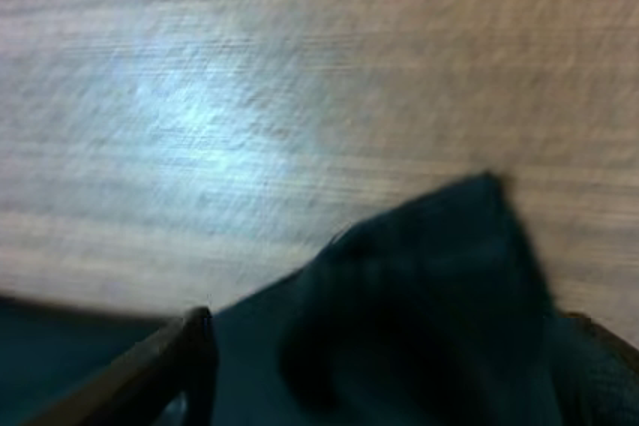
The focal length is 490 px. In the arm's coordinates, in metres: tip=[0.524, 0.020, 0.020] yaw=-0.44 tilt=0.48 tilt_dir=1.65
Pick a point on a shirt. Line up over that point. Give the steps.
Shirt: pixel (429, 278)
Where the gripper would land: (422, 292)
Error right in the image ≈ 0.003 m
Error up in the image ≈ 0.004 m
Image right, in the arm's axes = (cos(yaw), sin(yaw)) = (cos(-0.44), sin(-0.44)) = (0.905, -0.426)
Image up, in the arm's axes = (-sin(yaw), cos(yaw)) = (0.426, 0.905)
Move = error right · image right + error up · image up = 0.003 · (0.905, -0.426) + 0.004 · (0.426, 0.905) = (0.004, 0.002) m
Target = tip + move = (0.524, 0.020) + (0.004, 0.002) = (0.528, 0.022) m
Distance to move = √(0.004² + 0.002²) = 0.004 m
Already lined up (within 0.02 m)? 0.004 < 0.02, so yes
